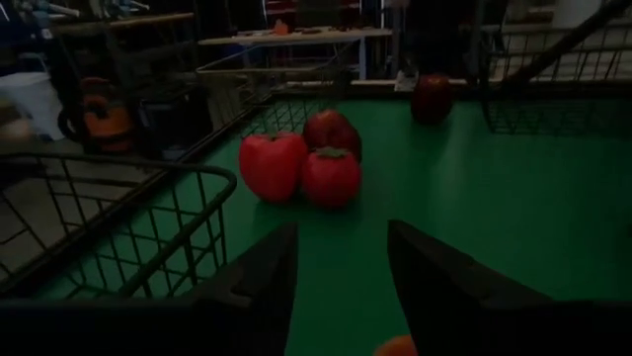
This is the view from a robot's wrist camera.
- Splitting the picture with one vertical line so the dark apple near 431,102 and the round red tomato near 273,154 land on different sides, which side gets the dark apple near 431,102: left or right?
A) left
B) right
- B
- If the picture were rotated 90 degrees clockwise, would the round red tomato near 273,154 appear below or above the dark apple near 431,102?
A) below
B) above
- B
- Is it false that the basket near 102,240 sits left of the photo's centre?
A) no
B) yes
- A
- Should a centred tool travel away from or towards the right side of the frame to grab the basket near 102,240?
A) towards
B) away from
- B
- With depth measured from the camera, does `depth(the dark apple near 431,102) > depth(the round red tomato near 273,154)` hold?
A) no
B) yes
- B
